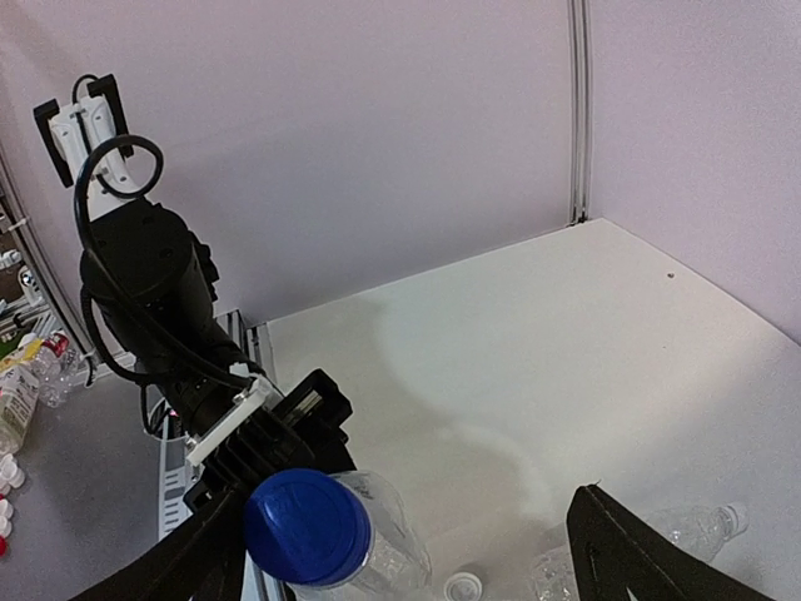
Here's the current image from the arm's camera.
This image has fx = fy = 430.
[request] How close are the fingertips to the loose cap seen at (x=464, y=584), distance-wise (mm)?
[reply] 296
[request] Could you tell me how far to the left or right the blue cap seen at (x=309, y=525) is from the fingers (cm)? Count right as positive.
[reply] -2.2
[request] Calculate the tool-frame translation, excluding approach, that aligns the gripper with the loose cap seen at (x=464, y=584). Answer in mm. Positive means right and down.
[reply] [53, 267]
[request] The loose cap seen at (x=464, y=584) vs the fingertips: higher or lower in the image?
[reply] lower
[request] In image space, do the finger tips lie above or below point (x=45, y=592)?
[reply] above
